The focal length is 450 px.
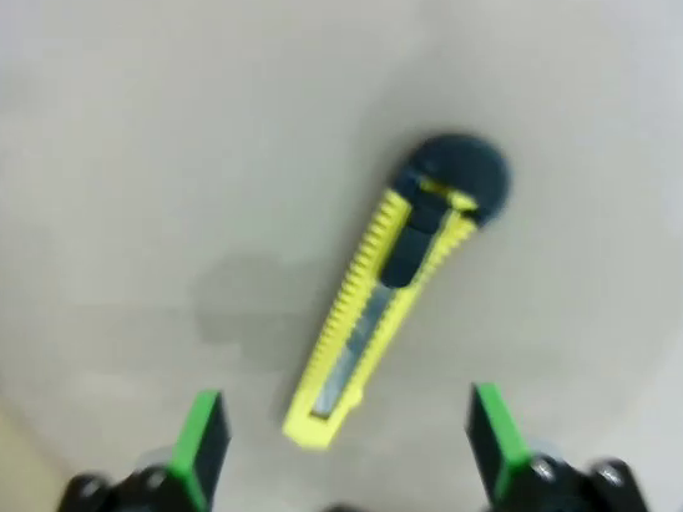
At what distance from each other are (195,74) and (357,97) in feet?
0.175

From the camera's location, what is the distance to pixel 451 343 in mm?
177

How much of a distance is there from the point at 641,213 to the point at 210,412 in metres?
0.173

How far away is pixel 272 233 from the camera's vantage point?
157mm

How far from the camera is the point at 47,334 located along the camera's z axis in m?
0.175

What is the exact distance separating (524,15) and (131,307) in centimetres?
18.1

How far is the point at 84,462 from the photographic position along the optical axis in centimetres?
21.3

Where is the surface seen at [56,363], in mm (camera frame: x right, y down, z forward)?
(-136, 50, 182)

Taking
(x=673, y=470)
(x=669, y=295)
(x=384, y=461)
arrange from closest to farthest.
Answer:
(x=669, y=295), (x=384, y=461), (x=673, y=470)

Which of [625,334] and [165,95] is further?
[625,334]

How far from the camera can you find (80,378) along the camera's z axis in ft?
0.607

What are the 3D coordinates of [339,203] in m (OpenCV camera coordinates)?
(-0.001, -0.018, 0.152)

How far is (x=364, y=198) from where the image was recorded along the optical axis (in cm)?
15.1

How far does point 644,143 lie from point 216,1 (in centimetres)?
16.1

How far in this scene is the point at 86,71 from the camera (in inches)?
5.13

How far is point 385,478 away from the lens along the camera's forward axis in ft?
0.699

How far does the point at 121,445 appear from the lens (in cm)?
20.4

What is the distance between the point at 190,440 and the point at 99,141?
10.6 cm

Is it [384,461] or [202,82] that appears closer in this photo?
[202,82]

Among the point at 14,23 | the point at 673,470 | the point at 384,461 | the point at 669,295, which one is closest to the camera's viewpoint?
the point at 14,23

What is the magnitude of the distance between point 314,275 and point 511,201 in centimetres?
7.6

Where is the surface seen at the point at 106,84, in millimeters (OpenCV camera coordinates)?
(-80, -59, 133)

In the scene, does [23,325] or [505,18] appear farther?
[23,325]
